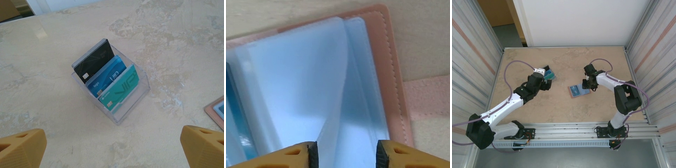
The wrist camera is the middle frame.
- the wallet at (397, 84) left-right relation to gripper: Right
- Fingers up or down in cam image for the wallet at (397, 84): Up
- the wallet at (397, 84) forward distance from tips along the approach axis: 0.031 m
